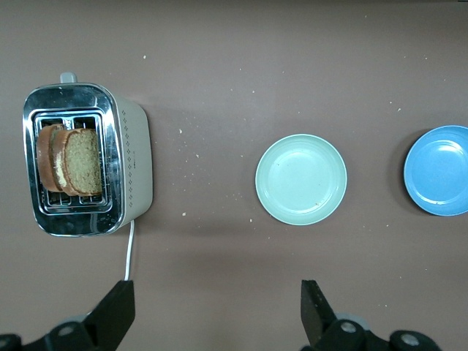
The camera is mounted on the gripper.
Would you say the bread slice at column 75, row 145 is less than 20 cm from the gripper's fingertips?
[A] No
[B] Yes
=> A
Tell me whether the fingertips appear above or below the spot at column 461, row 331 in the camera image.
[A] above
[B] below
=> A
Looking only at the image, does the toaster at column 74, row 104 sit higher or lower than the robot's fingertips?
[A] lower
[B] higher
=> B
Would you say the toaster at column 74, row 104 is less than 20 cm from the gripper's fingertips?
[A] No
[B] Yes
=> A
